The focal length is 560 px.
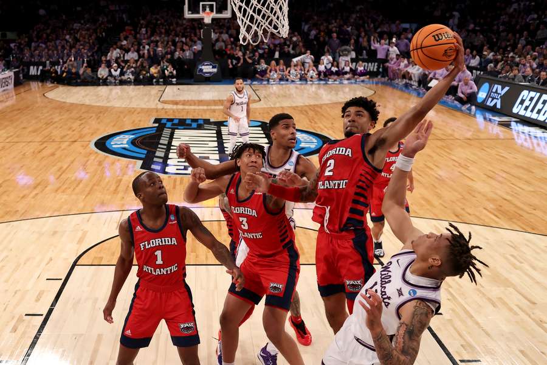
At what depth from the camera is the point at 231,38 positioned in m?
26.2

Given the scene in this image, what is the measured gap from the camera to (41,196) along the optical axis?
8570 millimetres

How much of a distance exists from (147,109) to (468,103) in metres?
9.78

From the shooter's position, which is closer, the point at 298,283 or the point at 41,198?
the point at 298,283

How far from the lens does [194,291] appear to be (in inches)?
222

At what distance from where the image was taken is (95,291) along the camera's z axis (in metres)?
5.61

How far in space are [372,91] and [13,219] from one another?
15.9 metres

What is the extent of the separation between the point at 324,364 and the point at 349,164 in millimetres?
1520

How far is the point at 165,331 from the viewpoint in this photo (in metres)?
4.95

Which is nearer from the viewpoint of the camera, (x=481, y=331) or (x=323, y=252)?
(x=323, y=252)

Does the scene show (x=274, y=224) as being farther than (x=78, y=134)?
No

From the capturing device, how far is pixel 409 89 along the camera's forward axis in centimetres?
2173

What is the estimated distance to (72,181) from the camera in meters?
9.38

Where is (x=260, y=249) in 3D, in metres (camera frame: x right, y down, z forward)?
(-0.10, 0.49, 4.11)

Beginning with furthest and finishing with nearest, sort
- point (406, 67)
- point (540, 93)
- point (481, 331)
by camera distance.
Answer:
1. point (406, 67)
2. point (540, 93)
3. point (481, 331)

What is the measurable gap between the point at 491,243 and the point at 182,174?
205 inches

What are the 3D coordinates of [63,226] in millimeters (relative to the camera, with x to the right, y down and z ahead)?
(-2745, 576, 7336)

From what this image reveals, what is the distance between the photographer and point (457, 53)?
3486mm

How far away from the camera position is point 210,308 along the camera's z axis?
533 centimetres

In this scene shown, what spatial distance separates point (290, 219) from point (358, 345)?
174 cm

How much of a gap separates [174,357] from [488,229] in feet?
15.6

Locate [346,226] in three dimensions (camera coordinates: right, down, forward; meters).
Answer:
(0.53, 0.32, 4.06)

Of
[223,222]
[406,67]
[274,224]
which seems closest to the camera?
[274,224]
